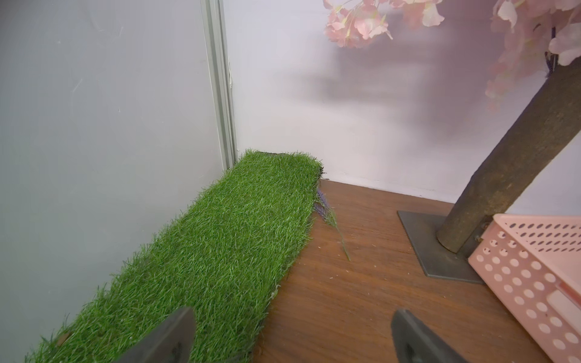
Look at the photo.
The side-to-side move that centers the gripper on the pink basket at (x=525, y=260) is 0.285 m to the right.
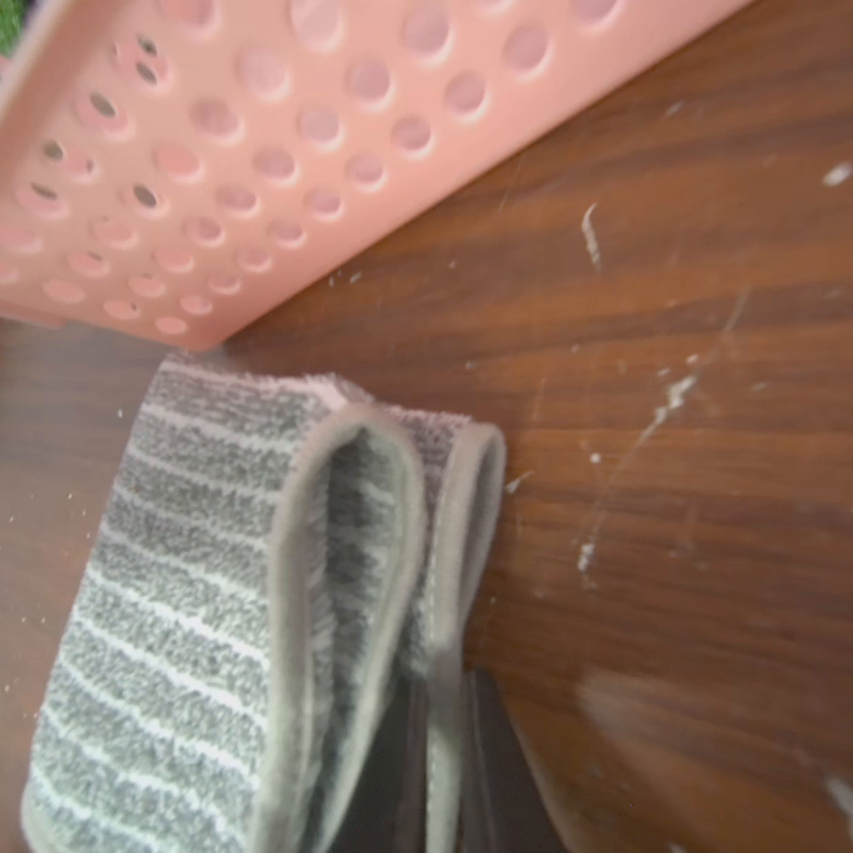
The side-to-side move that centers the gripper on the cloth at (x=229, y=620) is 0.045 m to the left.
